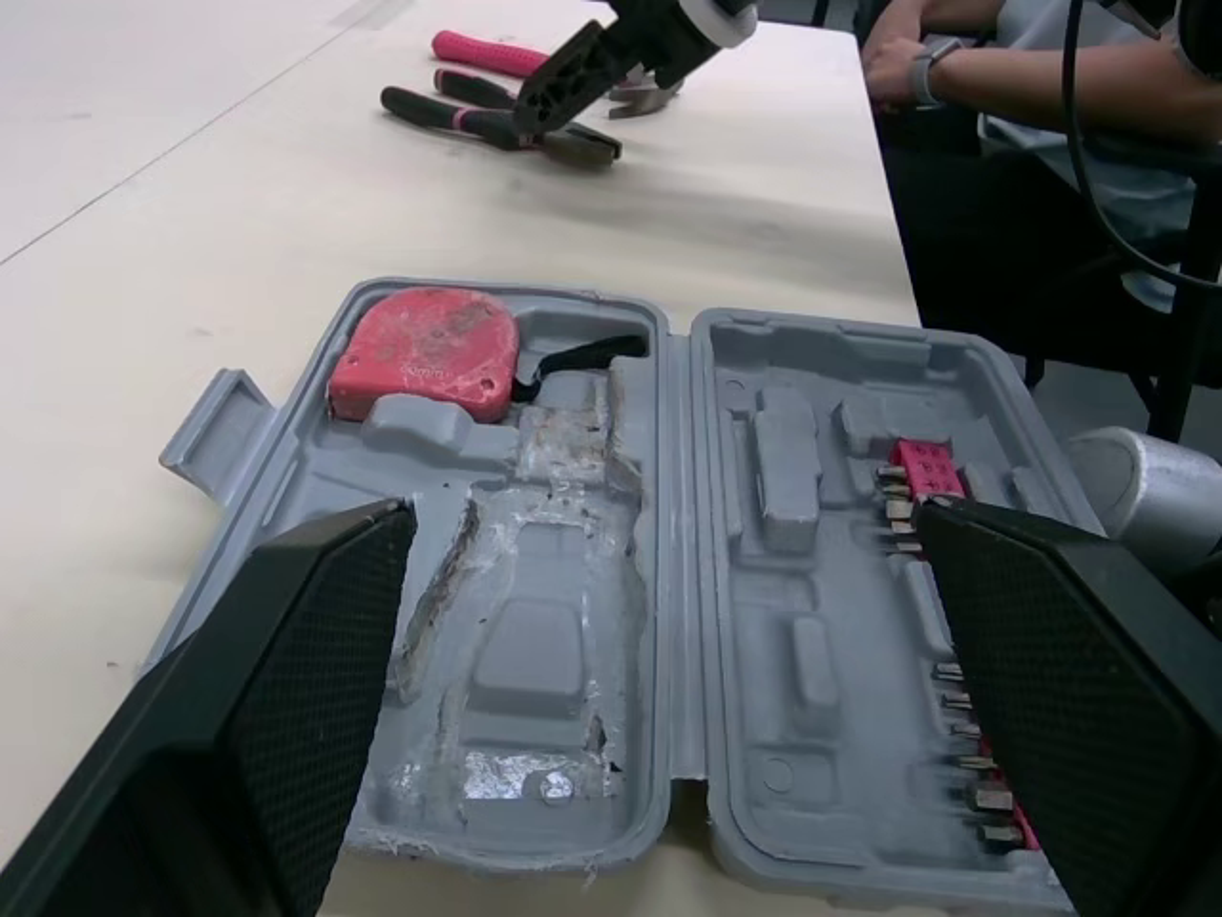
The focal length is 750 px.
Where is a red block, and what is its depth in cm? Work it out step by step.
Pixel: (443, 344)
Endpoints: (342, 355), (516, 355)
Apparent span = 516 - 342 = 174 px
True span: about 5.8 cm
Distance from the camera = focal length * true span / apparent span = 750 * 5.8 / 174 = 25.0 cm
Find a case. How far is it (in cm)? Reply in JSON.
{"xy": [659, 591], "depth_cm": 19.3}
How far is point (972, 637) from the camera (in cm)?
8.8
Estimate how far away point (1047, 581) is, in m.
0.072
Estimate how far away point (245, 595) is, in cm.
6.8
